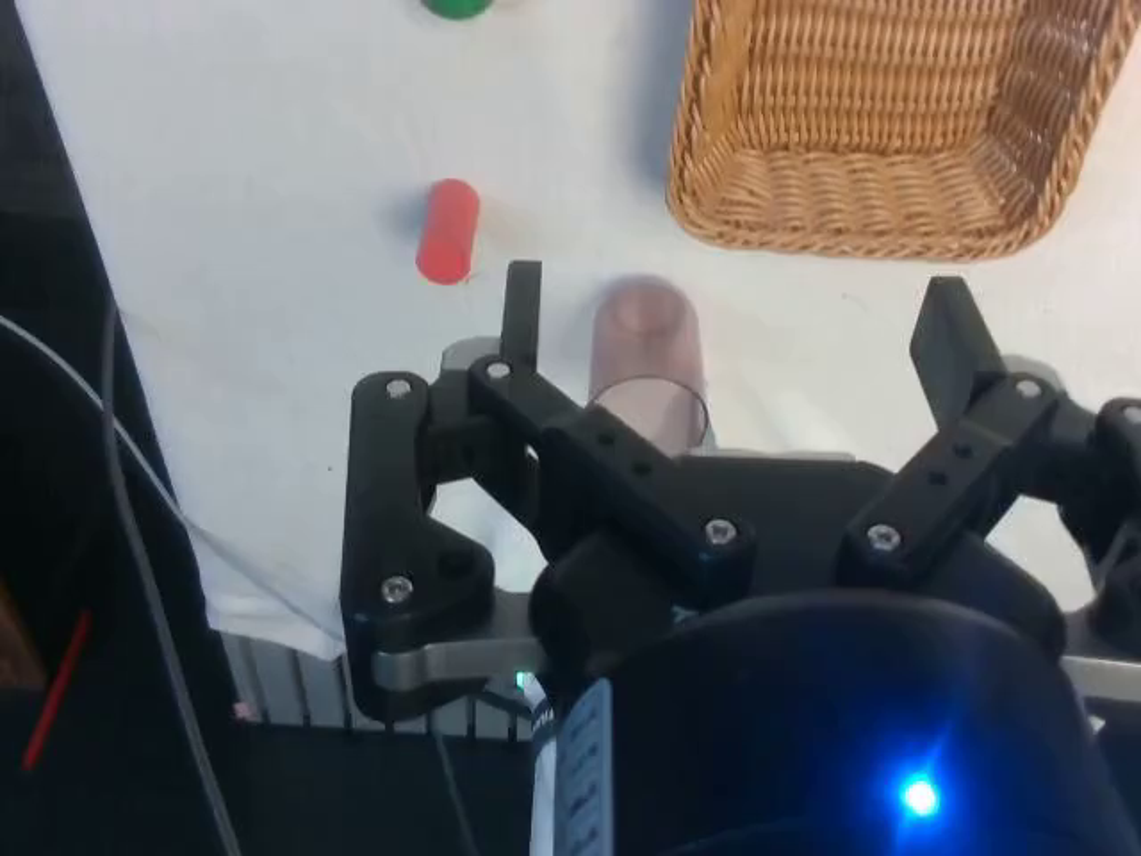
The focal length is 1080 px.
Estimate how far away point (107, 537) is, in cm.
123.2
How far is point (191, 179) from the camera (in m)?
0.620
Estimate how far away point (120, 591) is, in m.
1.200
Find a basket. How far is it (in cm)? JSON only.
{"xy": [878, 129], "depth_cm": 56.6}
